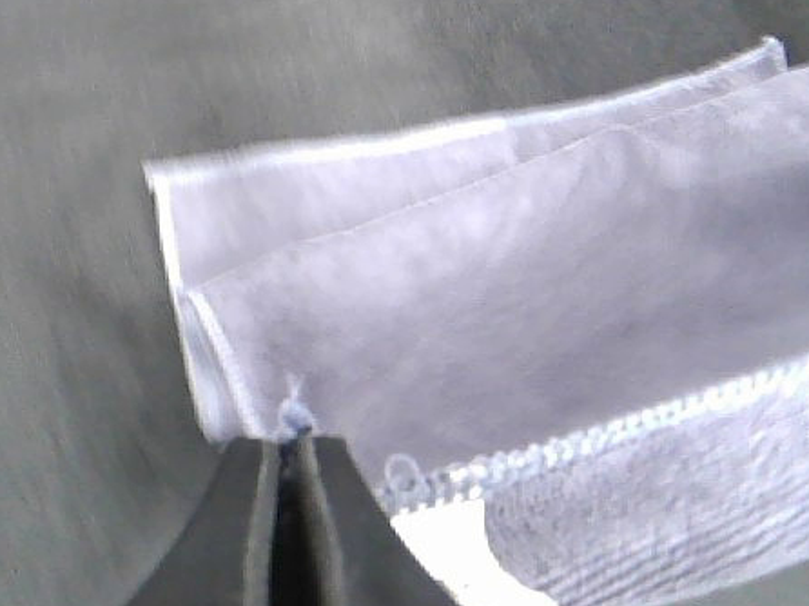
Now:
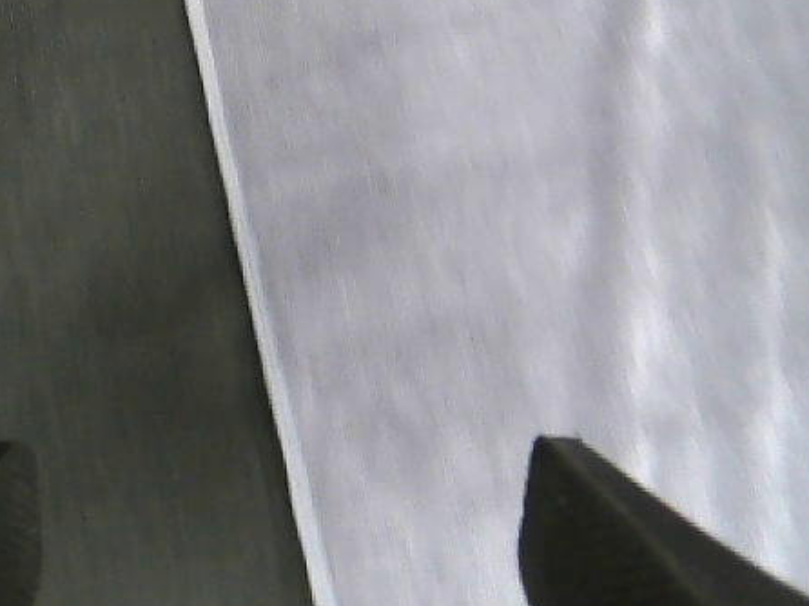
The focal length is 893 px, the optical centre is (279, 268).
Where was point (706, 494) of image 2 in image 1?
out of view
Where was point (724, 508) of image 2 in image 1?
out of view
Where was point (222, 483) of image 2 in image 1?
out of view
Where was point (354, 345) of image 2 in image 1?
out of view
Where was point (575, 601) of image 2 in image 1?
on the gripper
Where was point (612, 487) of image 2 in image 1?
on the gripper
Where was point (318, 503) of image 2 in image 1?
out of view
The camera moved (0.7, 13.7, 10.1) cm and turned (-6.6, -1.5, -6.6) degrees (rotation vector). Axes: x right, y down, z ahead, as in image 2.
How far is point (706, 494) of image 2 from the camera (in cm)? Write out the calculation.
Same point in image 1: out of view, so can't triangulate
Depth by eye ≈ 28.1 cm
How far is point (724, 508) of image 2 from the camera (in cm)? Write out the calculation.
Same point in image 1: out of view, so can't triangulate
Depth by eye ≈ 28.1 cm
